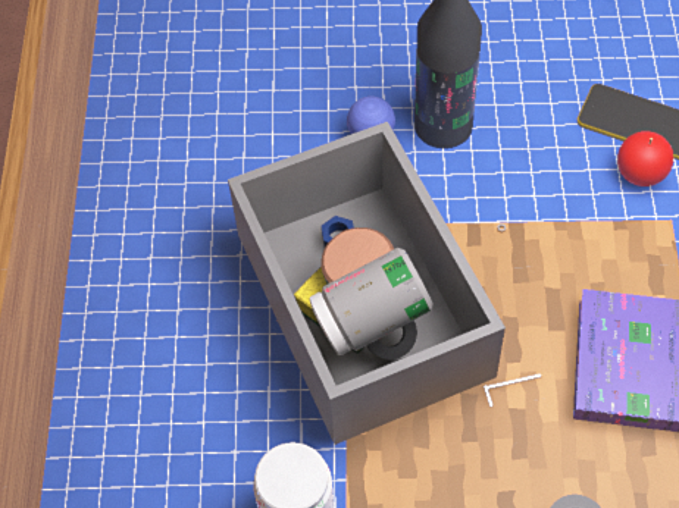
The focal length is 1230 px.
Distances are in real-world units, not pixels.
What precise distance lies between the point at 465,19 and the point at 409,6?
0.319 m

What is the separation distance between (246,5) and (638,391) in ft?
2.509

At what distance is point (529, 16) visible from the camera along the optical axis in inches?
65.87

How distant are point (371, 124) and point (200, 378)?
0.380m

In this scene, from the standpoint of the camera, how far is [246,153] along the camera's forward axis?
156.8 centimetres

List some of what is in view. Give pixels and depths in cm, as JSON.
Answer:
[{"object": "ball", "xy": [369, 113], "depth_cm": 152.0}, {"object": "jar", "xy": [294, 492], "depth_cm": 122.9}]

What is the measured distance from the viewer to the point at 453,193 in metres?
1.525

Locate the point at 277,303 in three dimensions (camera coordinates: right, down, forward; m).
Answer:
(-0.070, 0.055, 1.381)

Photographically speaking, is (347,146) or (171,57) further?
(171,57)

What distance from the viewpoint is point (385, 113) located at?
1.526 m

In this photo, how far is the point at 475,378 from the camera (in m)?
1.365

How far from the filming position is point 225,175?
5.088 feet

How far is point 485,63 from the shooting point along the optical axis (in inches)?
64.26

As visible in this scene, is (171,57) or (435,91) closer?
(435,91)

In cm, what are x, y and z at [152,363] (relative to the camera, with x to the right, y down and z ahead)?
(-21.6, 12.6, 141.6)

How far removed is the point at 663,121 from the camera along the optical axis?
5.126ft

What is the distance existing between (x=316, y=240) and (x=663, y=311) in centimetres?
41.7
